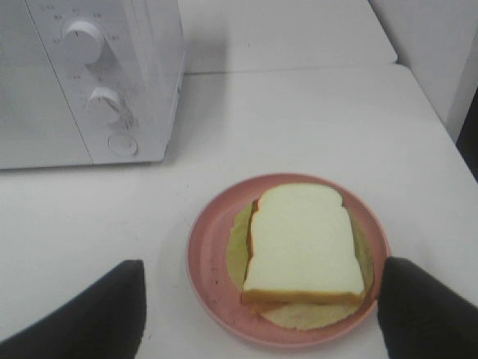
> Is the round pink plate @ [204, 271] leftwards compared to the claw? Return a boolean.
true
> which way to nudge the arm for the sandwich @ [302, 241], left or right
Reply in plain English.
Aligning the TCP with the sandwich @ [302, 241] requires a shift to the right.
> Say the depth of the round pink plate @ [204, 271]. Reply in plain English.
The depth of the round pink plate @ [204, 271] is 43.3 centimeters.
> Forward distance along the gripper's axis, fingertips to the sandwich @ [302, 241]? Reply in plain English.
In the gripper's forward direction, the gap from the tips to the sandwich @ [302, 241] measures 25.2 centimeters.
